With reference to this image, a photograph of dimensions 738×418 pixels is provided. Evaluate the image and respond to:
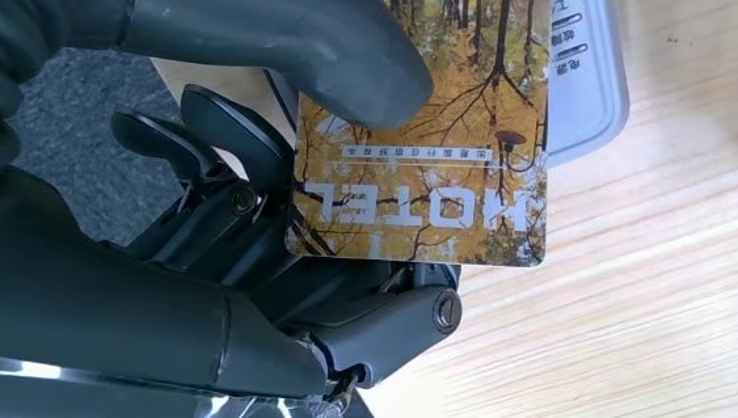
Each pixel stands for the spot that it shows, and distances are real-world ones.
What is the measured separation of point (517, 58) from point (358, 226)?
0.053 metres

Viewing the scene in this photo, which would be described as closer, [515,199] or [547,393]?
[515,199]

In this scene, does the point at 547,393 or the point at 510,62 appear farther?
the point at 547,393

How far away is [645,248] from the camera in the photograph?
22.1 centimetres

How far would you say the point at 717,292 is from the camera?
0.231 meters

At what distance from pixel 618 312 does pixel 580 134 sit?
106 millimetres

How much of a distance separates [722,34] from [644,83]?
0.030 meters

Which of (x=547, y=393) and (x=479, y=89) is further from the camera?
(x=547, y=393)

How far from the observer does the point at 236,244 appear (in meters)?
0.141

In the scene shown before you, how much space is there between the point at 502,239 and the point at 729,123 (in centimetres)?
12.5

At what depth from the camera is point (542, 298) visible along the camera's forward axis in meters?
0.234

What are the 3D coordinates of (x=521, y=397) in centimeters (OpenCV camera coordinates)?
(7.1, 8.7, 26.2)

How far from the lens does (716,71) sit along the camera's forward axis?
185 mm

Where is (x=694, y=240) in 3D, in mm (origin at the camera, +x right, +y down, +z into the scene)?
(131, 13, 219)

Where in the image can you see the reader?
(589, 55)

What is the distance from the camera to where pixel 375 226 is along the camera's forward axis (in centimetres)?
13.3

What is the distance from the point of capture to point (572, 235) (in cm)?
21.9

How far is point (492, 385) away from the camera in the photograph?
0.849 ft
